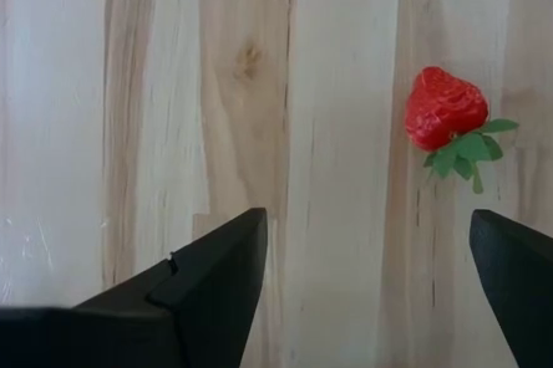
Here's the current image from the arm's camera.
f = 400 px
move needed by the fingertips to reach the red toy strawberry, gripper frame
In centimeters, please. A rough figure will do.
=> right 3 / up 1 / forward 5
